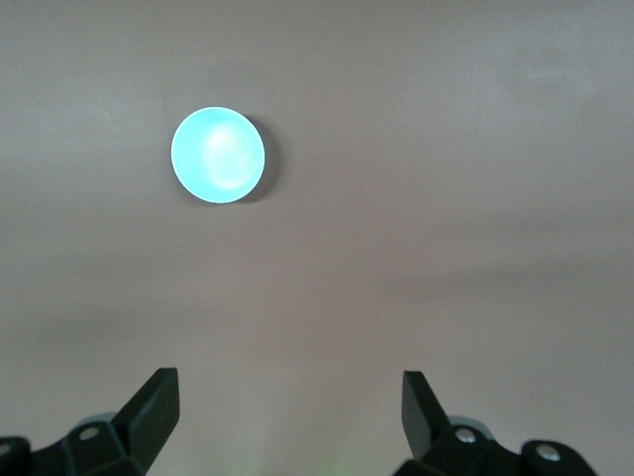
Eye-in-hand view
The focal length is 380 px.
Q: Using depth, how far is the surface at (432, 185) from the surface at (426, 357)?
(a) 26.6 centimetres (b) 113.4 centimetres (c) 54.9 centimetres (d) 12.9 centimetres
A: (a)
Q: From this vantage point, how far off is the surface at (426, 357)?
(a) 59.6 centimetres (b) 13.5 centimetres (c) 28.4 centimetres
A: (a)
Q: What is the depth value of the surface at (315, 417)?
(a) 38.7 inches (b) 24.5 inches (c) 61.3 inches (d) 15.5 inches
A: (b)
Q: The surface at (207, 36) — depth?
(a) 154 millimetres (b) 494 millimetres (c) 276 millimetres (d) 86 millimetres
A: (b)
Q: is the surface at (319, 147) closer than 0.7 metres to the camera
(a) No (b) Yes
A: (b)
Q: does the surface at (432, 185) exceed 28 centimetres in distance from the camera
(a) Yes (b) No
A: (a)
